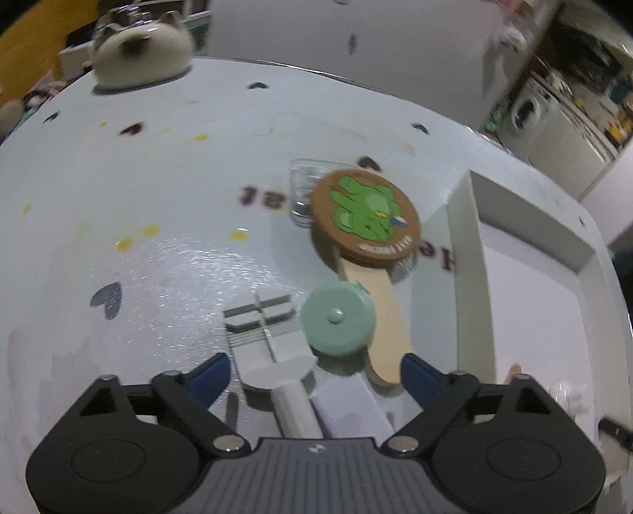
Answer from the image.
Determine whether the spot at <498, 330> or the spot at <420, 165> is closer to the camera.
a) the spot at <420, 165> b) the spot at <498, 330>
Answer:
b)
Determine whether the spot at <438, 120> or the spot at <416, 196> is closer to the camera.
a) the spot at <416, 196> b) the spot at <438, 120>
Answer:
a)
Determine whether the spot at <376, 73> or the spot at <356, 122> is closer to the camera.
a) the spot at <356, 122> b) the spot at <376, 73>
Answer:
a)
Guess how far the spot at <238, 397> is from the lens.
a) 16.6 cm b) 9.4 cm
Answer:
a)
